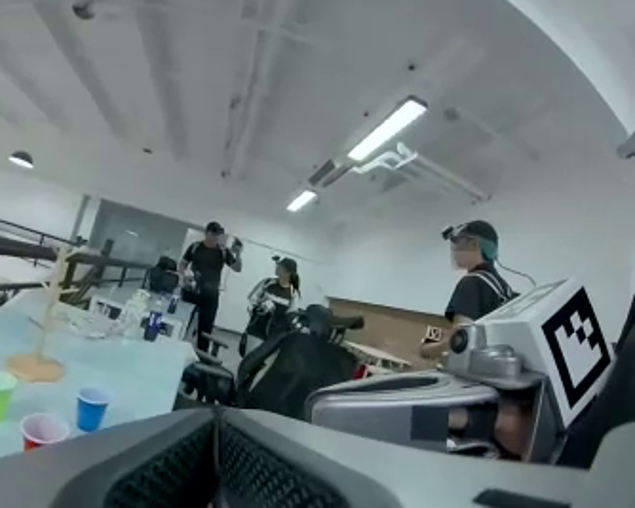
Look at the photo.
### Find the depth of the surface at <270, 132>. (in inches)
Roughly 173.8 inches.

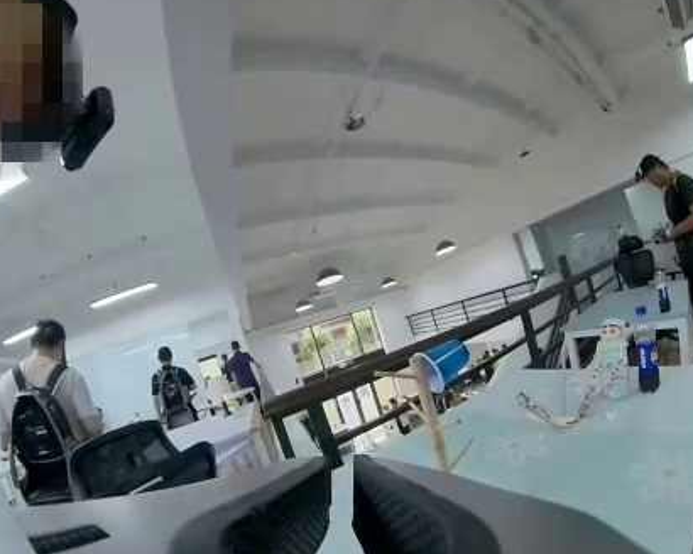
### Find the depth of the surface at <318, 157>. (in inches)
Roughly 142.1 inches.

